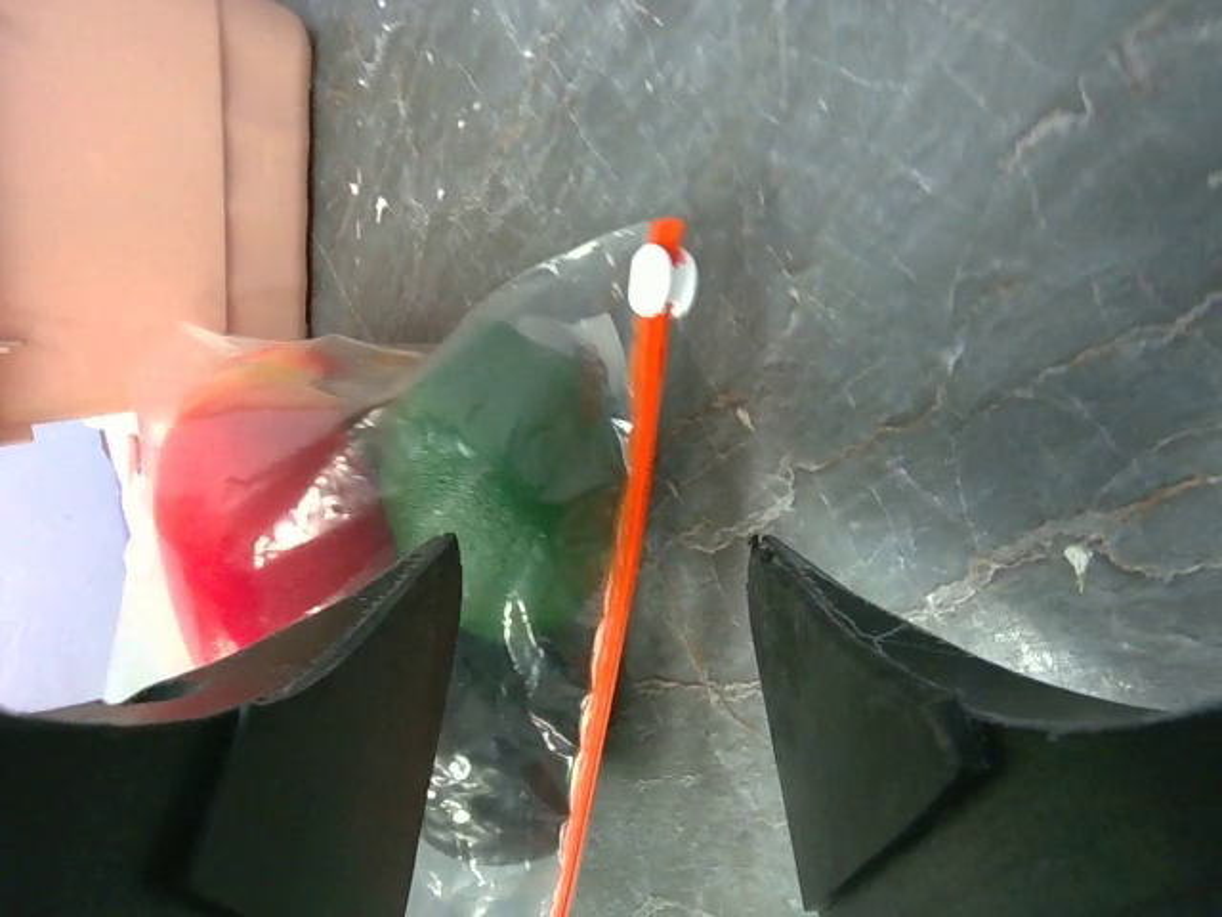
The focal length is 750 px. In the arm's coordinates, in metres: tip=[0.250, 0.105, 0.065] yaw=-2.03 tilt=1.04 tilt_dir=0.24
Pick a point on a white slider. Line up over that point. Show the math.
White slider: pixel (663, 283)
Going straight down, the gripper lands at: (767, 502)
Gap right in the image: about -0.007 m
Gap up in the image: about 0.053 m
Image right, in the arm's axes = (cos(yaw), sin(yaw)) = (cos(-2.03), sin(-2.03)) = (-0.443, -0.896)
Image up, in the arm's axes = (-sin(yaw), cos(yaw)) = (0.896, -0.443)
Move = gap right * image right + gap up * image up = -0.007 * (-0.443, -0.896) + 0.053 * (0.896, -0.443) = (0.051, -0.017) m
Target = tip + move = (0.250, 0.105) + (0.051, -0.017) = (0.301, 0.088) m
Distance to move = sqrt(0.051^2 + (-0.017)^2) = 0.054 m
Lined up before moving (within 0.02 m)? 0.054 >= 0.02, so no
